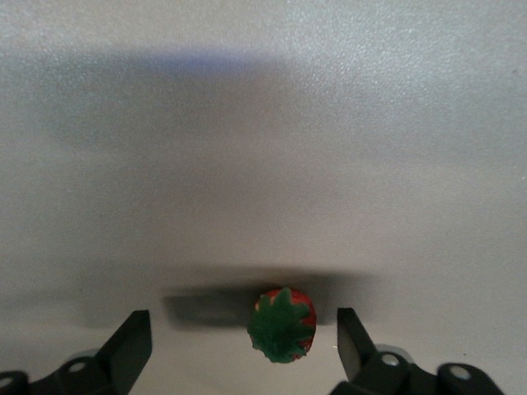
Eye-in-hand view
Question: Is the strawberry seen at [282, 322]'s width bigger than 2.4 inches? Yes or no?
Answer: No

